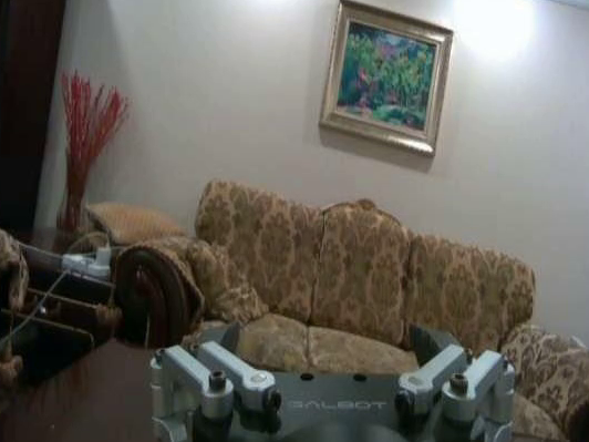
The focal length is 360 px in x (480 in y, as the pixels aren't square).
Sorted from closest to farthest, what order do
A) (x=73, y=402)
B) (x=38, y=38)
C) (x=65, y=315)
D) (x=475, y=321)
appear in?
(x=73, y=402) < (x=65, y=315) < (x=475, y=321) < (x=38, y=38)

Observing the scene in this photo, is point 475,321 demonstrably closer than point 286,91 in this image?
Yes

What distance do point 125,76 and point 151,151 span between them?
414mm

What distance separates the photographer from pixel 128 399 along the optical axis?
81.3 cm

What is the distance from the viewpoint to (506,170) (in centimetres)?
236.0

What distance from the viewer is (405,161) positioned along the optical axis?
7.841 ft

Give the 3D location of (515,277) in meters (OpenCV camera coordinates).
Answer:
(1.293, 0.247, 2.051)

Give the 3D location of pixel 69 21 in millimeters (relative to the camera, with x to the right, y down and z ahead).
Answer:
(-1519, -1010, 2444)

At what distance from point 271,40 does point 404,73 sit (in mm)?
906

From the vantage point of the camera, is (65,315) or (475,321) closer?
(65,315)

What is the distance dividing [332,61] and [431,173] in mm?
867

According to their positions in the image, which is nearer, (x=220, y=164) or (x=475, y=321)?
(x=475, y=321)

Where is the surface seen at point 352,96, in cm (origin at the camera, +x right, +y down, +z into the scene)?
(39.1, -62.5, 238.7)

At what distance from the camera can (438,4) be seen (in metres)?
2.358

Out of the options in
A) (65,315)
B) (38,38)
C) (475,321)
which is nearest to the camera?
(65,315)

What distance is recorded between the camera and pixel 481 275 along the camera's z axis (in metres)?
2.047

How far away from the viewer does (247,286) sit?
180.1 centimetres

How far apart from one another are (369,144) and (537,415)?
4.781 feet

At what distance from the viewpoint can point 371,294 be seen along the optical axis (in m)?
2.038

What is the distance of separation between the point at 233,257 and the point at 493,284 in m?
1.502

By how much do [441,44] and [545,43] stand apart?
28.03 inches

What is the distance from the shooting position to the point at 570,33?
2317 millimetres

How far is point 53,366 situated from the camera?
1.617 metres
